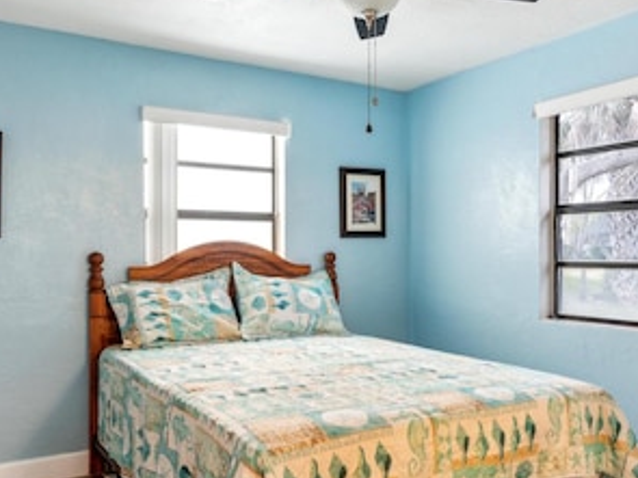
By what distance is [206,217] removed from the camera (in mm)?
4093

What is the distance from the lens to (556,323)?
3.63m

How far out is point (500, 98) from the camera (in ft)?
13.2

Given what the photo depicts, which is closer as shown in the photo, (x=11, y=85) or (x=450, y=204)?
(x=11, y=85)

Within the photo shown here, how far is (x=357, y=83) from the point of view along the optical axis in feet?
15.0

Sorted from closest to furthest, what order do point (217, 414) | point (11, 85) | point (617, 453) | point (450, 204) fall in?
point (217, 414), point (617, 453), point (11, 85), point (450, 204)

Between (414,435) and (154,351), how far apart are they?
1.72 metres

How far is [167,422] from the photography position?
2437mm

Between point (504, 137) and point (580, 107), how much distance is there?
572mm

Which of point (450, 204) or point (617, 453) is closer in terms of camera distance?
point (617, 453)

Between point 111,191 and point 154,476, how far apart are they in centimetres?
176

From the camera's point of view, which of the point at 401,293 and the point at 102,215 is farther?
the point at 401,293

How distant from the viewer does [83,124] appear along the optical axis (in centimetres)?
360

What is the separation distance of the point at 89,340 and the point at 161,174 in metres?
1.05

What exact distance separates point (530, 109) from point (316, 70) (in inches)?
54.9

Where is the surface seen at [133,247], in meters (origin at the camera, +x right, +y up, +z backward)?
(-1.08, -0.06, -3.73)

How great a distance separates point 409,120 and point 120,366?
2.82m

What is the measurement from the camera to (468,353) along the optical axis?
4.21 metres

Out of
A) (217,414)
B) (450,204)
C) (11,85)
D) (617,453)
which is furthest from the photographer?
(450,204)

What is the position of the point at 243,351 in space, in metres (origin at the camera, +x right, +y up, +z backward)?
(-0.39, -0.58, -3.28)

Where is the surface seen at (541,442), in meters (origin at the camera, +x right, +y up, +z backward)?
(0.83, -0.76, -2.35)

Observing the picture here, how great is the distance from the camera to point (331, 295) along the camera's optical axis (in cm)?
410

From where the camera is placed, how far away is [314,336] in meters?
3.85
